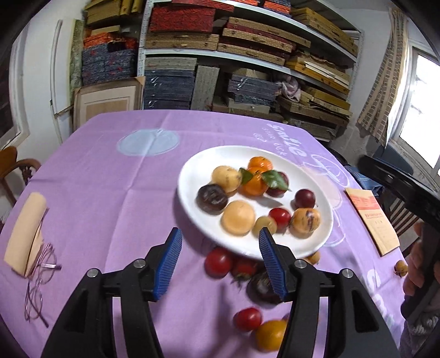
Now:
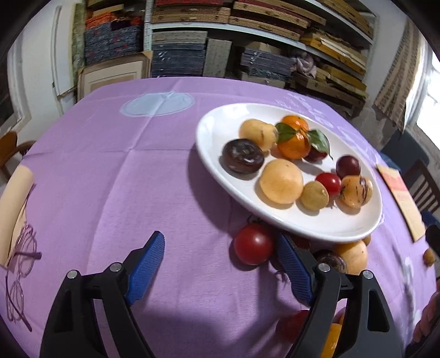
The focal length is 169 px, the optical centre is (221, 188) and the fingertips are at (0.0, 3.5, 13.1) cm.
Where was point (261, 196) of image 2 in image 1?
[223, 229]
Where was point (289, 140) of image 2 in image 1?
[249, 182]
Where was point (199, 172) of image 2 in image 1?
[181, 208]
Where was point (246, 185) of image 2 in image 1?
[213, 221]
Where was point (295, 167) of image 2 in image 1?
[250, 206]
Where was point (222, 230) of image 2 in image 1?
[197, 251]
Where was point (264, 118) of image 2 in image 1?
[235, 159]
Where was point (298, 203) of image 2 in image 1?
[252, 232]
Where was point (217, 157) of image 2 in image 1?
[193, 199]
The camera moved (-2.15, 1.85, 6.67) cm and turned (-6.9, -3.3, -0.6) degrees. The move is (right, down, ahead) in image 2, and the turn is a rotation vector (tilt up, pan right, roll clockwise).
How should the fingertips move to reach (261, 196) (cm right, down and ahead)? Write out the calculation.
In image 1: (223, 229)
Lens distortion: small
With the camera's turn undone = (223, 229) rotated by (6.9, 3.3, 0.6) degrees = (232, 208)
Parallax in x = 232 - 261 = -29 px
Pixels from centre = 232 - 221 = 11 px
Depth = (focal length * move right - pixels from centre * move ahead) / parallax = (169 * (-2.15) - 11 * 6.67) / (-29) = (-363.35 - 73.37) / (-29) = -436.72 / (-29) = 15.1 cm
Right of the camera = (x - centre x) * depth / focal length = (261 - 221) * 15.1 / 169 = 3.6 cm
Down from the camera = (y - centre y) * depth / focal length = (196 - 188) * 15.1 / 169 = 0.7 cm
From the fingertips = (right, down, depth) - fingertips = (3.6, 0.7, 15.1) - (0.0, 3.5, 13.1) = (3.6, -2.8, 2.0) cm
Between the fingers? no
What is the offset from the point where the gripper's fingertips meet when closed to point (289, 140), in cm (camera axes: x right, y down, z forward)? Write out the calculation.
In image 1: (249, 182)
Lens distortion: too large to triangulate
Depth by eye: about 18.4 cm
Right of the camera: about 8.2 cm
Down from the camera: about -5.6 cm
From the fingertips = (right, down, depth) - fingertips = (8.2, -5.6, 18.4) - (0.0, 3.5, 13.1) = (8.2, -9.1, 5.3) cm
Between the fingers? no
